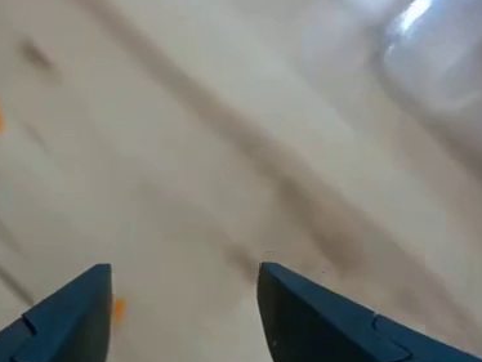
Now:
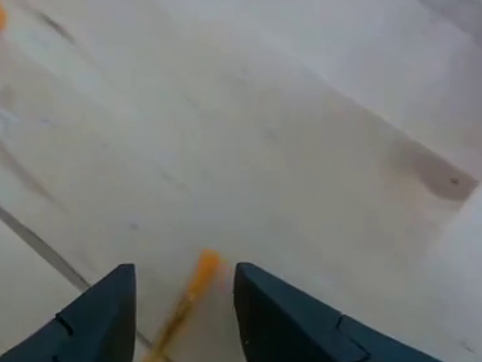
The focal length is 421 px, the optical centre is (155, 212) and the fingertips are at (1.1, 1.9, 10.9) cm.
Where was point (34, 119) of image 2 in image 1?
[15, 197]
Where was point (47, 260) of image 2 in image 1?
[13, 294]
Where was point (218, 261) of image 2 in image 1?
[124, 306]
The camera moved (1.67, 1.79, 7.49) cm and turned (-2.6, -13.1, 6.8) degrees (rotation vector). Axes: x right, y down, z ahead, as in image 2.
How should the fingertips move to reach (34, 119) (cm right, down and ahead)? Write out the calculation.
Match in image 1: (15, 197)
Lens distortion: small
Corrected for the turn = (15, 197) rotated by (2.6, 13.1, -6.8) degrees = (114, 189)
Disparity in x = 114 - 34 = 80 px
Pixels from centre = 114 - 155 = -41 px
Depth = (focal length × move right - pixels from centre × move ahead) / disparity = (421 × 1.67 - (-41) × 7.49) / 80 = (703.07 - (-307.09)) / 80 = 1010.16 / 80 = 12.6 cm
Right of the camera = (x - centre x) × depth / focal length = (34 - 155) × 12.6 / 421 = -3.6 cm
Down from the camera = (y - centre y) × depth / focal length = (119 - 212) × 12.6 / 421 = -2.8 cm
Offset = (right, down, depth) - fingertips = (-3.6, -2.8, 12.6) - (1.1, 1.9, 10.9) = (-4.7, -4.7, 1.7) cm
Would the fingertips close on that exact spot? no
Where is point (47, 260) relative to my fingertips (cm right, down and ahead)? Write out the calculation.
Match in image 1: (13, 294)
Lens distortion: small
Corrected for the turn = (13, 294) rotated by (2.6, 13.1, -6.8) degrees = (124, 281)
Disparity in x = 124 - 47 = 77 px
Pixels from centre = 124 - 155 = -31 px
Depth = (focal length × move right - pixels from centre × move ahead) / disparity = (421 × 1.67 - (-31) × 7.49) / 77 = (703.07 - (-232.19)) / 77 = 935.26 / 77 = 12.1 cm
Right of the camera = (x - centre x) × depth / focal length = (47 - 155) × 12.1 / 421 = -3.1 cm
Down from the camera = (y - centre y) × depth / focal length = (260 - 212) × 12.1 / 421 = 1.4 cm
Offset = (right, down, depth) - fingertips = (-3.1, 1.4, 12.1) - (1.1, 1.9, 10.9) = (-4.2, -0.5, 1.2) cm
Would the fingertips close on that exact spot? maybe
